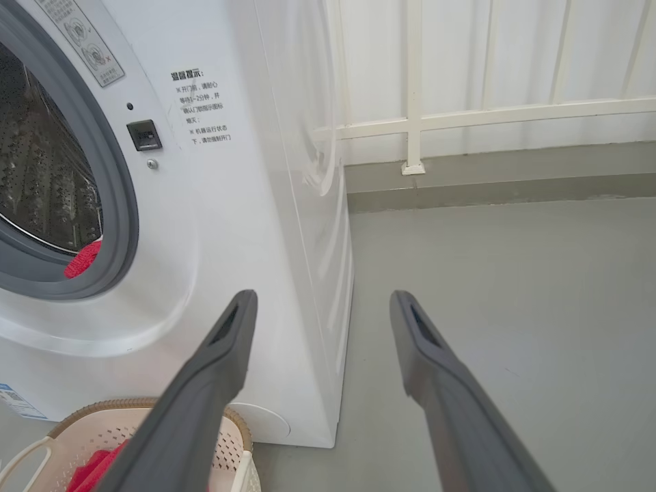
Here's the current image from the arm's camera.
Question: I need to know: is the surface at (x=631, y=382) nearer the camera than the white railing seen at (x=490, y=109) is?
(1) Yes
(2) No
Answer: (1) Yes

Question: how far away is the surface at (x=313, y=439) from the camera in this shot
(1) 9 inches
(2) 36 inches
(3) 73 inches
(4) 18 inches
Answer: (4) 18 inches

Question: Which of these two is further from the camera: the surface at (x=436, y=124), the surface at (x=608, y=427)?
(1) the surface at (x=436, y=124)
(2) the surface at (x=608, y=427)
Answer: (1) the surface at (x=436, y=124)

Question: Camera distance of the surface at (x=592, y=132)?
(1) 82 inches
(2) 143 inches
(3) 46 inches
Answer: (3) 46 inches

